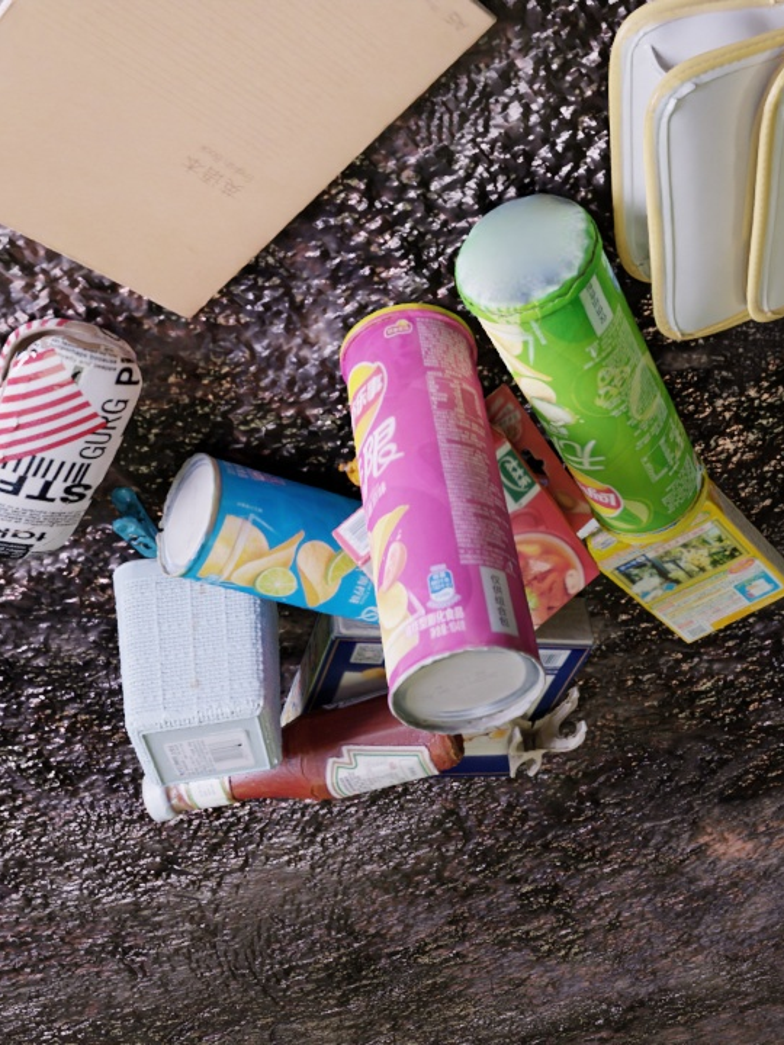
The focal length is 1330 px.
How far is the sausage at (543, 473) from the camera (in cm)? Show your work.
Edges: (339, 465), (578, 487)
True size across the line of sight ≈ 14.0 cm
Size in the image = √((578 - 339)² + (487 - 465)²) = 240 px
Distance from the camera = focal length × true size / size in the image = 1330 × 14.0 / 240 = 77.6 cm
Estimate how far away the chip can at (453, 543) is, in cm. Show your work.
Edges: (410, 302), (472, 733)
True size across the line of sight ≈ 20.8 cm
Size in the image = √((472 - 410)² + (733 - 302)²) = 435 px
Distance from the camera = focal length × true size / size in the image = 1330 × 20.8 / 435 = 63.6 cm
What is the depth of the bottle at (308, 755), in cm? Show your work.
Edges: (147, 809), (462, 736)
True size across the line of sight ≈ 20.9 cm
Size in the image = √((462 - 147)² + (809 - 736)²) = 323 px
Distance from the camera = focal length × true size / size in the image = 1330 × 20.9 / 323 = 86.1 cm
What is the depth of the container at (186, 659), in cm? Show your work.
Edges: (159, 565), (159, 780)
True size across the line of sight ≈ 12.8 cm
Size in the image = 780 - 565 = 215 px
Distance from the camera = focal length × true size / size in the image = 1330 × 12.8 / 215 = 79.2 cm
